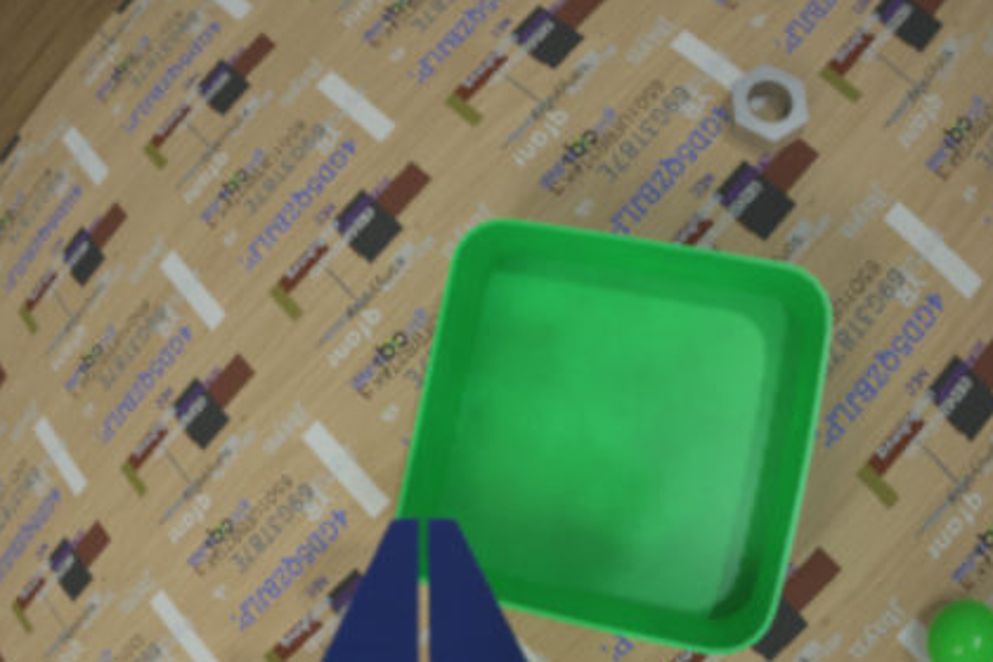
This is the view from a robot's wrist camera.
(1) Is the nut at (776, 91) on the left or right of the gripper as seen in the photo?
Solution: right
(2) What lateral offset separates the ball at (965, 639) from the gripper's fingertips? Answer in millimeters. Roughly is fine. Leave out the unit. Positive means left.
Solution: -246
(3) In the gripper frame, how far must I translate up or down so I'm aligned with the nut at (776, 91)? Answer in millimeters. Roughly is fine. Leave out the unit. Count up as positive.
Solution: 55
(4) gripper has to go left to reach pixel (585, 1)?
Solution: No.
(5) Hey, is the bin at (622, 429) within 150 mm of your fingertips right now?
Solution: No.
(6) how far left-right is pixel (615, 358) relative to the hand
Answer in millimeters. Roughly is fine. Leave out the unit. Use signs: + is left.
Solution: -96
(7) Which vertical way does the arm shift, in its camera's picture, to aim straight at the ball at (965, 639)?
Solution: down
